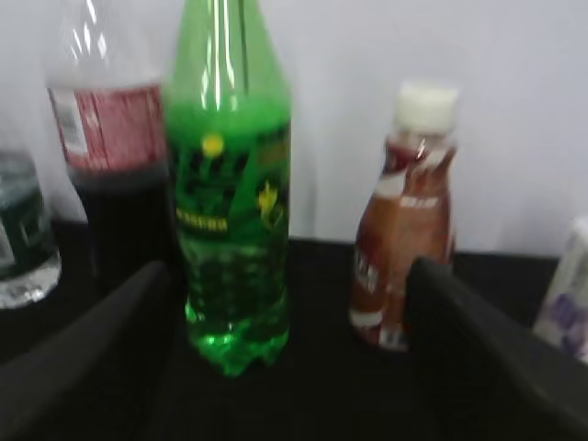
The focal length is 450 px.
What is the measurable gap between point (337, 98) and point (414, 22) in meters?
0.079

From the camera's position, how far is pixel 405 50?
1.130ft

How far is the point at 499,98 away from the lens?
35.8 cm

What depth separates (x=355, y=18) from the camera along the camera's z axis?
336 mm

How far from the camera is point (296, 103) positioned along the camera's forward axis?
370mm

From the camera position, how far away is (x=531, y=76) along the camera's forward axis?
34.8 centimetres

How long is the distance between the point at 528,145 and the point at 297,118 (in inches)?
7.59

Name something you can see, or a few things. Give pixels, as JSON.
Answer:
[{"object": "sprite", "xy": [231, 211]}]

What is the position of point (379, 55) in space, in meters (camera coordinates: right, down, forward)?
(0.064, -0.114, 0.347)

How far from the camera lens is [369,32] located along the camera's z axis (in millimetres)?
340

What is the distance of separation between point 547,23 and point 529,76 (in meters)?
0.039

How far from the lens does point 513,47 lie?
0.338 meters

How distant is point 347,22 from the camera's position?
1.106 ft

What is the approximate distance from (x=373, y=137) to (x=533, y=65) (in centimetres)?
12.9

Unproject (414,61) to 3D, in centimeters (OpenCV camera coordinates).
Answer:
(9.1, -11.0, 34.8)
